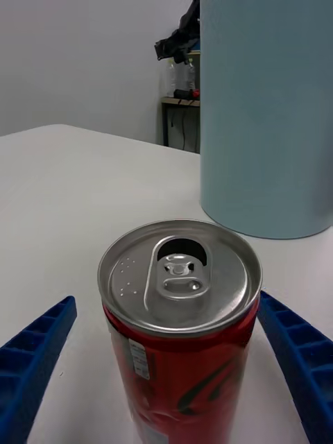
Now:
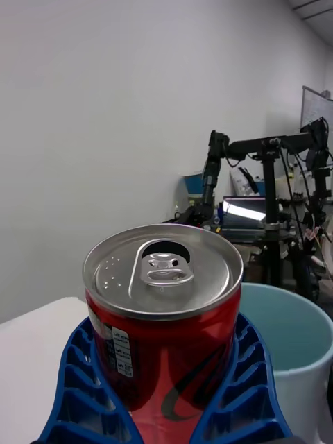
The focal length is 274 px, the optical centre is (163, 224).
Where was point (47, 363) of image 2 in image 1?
[35, 160]
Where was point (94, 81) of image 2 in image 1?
out of view
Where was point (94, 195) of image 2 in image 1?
[73, 38]
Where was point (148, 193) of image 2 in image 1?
[138, 44]
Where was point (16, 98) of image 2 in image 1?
out of view
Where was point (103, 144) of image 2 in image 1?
out of view
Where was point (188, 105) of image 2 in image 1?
out of view
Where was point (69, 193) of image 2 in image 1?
[42, 29]
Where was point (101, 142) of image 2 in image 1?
out of view
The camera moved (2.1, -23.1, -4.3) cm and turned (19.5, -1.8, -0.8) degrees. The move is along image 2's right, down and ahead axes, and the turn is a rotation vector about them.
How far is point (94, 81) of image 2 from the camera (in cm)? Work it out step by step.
In image 1: out of view, so can't triangulate
Estimated depth ≈ 139.2 cm
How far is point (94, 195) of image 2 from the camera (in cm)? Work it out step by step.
In image 1: (73, 38)
Lens distortion: too large to triangulate
Estimated depth ≈ 146.6 cm
